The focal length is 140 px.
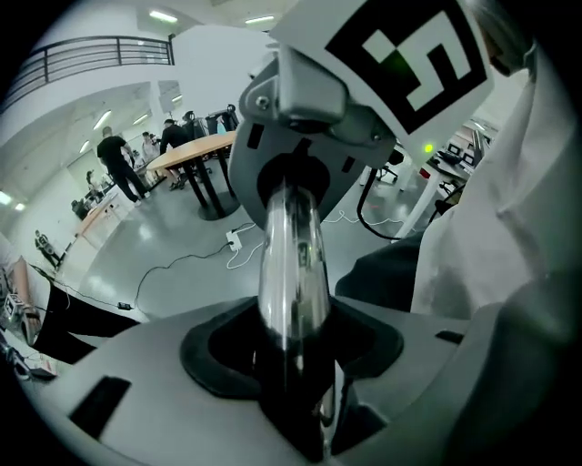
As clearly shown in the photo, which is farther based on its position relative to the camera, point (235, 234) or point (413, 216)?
point (235, 234)

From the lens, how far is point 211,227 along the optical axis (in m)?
1.325

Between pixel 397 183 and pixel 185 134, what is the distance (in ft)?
11.904

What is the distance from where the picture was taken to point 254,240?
118.3cm

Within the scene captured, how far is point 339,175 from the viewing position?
0.337ft

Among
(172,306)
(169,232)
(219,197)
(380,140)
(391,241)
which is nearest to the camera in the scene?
(380,140)

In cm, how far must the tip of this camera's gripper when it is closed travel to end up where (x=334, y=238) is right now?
113.4

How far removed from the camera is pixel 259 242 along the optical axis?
46.05 inches

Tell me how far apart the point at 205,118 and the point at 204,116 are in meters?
0.372

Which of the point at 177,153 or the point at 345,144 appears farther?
the point at 177,153

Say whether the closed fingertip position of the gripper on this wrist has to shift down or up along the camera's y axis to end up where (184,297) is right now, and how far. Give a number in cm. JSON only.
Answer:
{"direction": "down", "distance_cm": 45.3}

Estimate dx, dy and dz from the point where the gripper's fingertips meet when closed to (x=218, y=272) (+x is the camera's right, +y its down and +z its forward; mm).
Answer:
(-574, 276, 867)

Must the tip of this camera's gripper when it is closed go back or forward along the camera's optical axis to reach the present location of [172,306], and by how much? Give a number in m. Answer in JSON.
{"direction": "forward", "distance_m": 0.659}

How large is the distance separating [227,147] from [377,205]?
126.43 inches

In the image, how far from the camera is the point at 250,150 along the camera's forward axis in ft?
0.274

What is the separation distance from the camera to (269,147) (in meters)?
0.083

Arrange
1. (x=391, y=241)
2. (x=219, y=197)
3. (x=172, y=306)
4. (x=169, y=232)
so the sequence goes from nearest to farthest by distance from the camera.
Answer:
(x=172, y=306) < (x=391, y=241) < (x=169, y=232) < (x=219, y=197)

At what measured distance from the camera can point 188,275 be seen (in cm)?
95.2

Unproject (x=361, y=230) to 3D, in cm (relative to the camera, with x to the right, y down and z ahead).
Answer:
(66.9, 0.3, 123.2)

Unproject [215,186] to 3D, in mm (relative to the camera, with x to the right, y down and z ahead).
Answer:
(-1172, -690, 1935)

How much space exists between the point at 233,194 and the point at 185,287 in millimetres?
1211

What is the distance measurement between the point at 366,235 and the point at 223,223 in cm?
143.0

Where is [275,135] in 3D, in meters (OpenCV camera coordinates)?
(-0.010, -0.062, 0.078)

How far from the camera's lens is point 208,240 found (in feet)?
3.930

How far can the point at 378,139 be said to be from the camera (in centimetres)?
8.0

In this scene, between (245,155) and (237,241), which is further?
(237,241)

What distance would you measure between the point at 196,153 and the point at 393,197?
220.0cm
